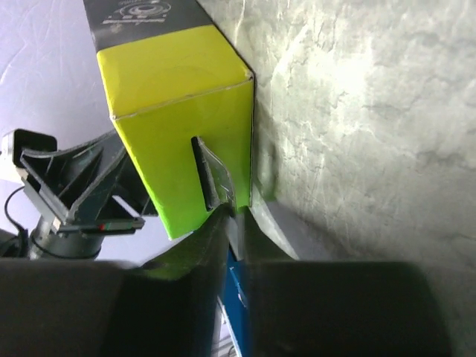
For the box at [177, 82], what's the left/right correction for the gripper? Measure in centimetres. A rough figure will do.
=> Around 2 cm left.
